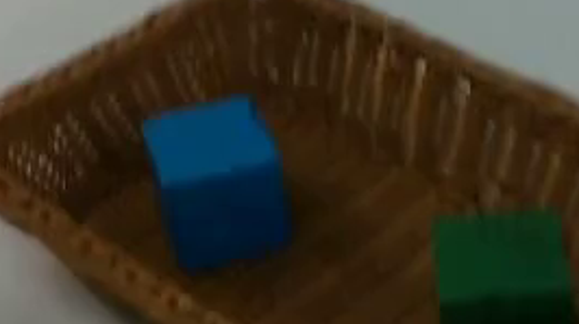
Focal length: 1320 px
> Which is narrower when measured in real life, the woven wicker basket seen at <401, 131> or the blue cube seen at <218, 170>?
Options: the blue cube | the woven wicker basket
the blue cube
> On screen, is the green cube seen at <508, 316> positioned down or up compared with the blue cube seen at <218, 170>?
Options: down | up
down
> The blue cube seen at <218, 170> is the destination. Which way should the woven wicker basket seen at <401, 131> be pushed: left or right?
Options: right | left
left
> The green cube seen at <508, 316> is the target. Which way does the woven wicker basket seen at <401, 131> have to move in the image to reach it, right or left?
Options: right | left
right
> In the image, should the woven wicker basket seen at <401, 131> move up or down to reach the green cube seen at <508, 316>?
Options: up | down
down
